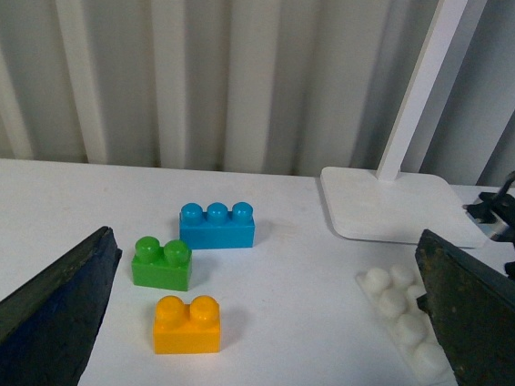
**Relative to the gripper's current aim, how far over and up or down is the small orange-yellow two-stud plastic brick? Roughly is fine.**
Left 5 cm, then down 23 cm.

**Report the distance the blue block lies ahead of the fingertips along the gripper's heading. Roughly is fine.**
Roughly 29 cm.

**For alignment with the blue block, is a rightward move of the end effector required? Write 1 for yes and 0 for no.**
0

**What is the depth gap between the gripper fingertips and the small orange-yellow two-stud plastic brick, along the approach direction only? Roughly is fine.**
Roughly 14 cm.

